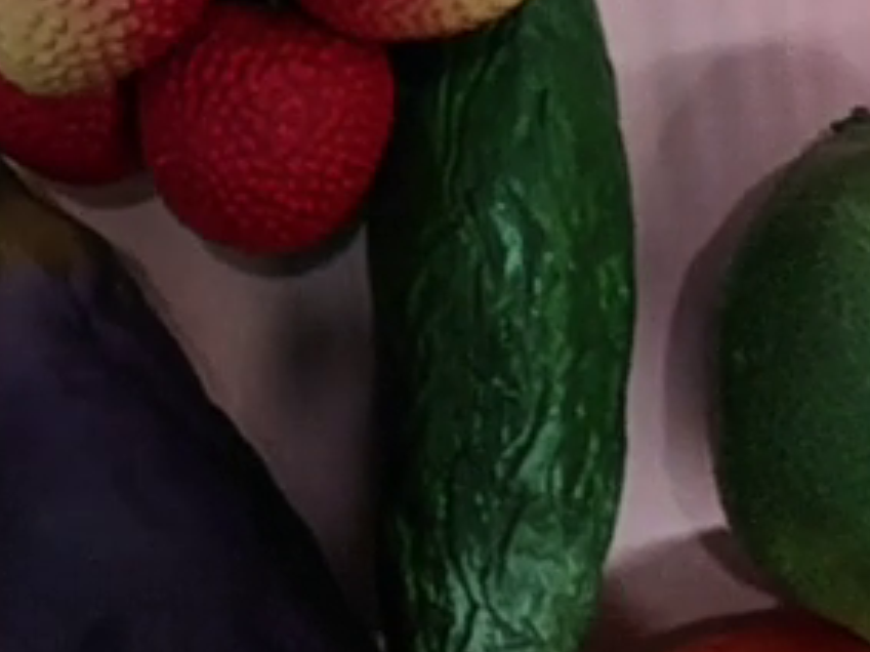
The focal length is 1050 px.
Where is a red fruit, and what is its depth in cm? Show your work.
Position in the image: (265, 121)
Endpoints: (143, 84), (374, 177)
Size in pixels = √((374 - 143)² + (177 - 84)²) = 249 px
True size ≈ 3.6 cm
Depth = focal length × true size / size in pixels = 1050 × 3.6 / 249 = 15.2 cm
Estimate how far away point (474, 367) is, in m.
0.151
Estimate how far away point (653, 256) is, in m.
0.189
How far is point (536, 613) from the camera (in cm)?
15.3
